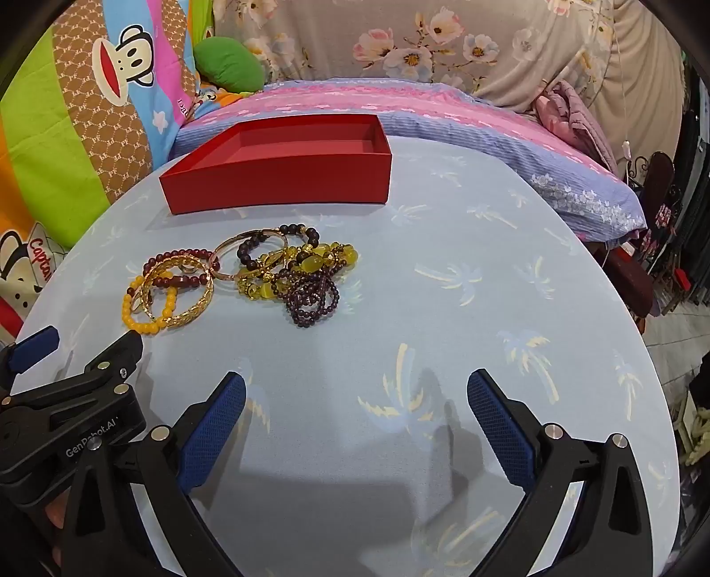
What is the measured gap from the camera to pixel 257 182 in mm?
230

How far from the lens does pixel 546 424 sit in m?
0.065

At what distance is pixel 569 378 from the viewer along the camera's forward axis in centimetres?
13.2

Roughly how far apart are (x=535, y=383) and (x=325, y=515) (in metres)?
0.133

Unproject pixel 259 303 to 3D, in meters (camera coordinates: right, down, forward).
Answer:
(-0.062, 0.003, 0.170)

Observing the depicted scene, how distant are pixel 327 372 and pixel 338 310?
0.042 m

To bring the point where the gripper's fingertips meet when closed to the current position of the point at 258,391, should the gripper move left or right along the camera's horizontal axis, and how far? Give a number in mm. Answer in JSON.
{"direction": "left", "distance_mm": 52}

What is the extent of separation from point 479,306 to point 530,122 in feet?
4.050

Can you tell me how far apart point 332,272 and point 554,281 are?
0.184m

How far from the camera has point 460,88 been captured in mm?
929

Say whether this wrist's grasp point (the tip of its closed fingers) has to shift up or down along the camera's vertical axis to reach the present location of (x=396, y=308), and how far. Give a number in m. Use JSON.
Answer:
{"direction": "up", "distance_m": 0.031}

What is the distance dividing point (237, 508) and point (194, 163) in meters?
0.360

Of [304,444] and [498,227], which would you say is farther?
[498,227]

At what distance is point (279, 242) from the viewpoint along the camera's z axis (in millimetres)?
213

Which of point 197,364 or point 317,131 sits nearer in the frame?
point 197,364

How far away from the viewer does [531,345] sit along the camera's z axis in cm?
14.9

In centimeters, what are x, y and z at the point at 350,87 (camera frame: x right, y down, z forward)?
(-2.3, -79.6, 81.4)

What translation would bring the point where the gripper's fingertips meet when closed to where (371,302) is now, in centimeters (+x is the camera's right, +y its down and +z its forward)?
(0.8, -3.5, 4.3)

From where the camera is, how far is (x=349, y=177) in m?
0.230

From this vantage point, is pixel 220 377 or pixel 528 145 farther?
pixel 528 145

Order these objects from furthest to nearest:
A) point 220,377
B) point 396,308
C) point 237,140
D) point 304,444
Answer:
point 237,140 > point 396,308 > point 220,377 > point 304,444

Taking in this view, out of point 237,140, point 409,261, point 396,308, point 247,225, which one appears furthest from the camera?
point 237,140

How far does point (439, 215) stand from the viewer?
0.244 m

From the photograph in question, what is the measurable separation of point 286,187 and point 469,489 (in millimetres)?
264

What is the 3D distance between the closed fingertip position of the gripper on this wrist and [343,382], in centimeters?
1.2

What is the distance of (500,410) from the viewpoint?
0.265 ft

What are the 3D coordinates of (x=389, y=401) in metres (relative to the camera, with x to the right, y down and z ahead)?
(0.016, 0.051, 0.129)
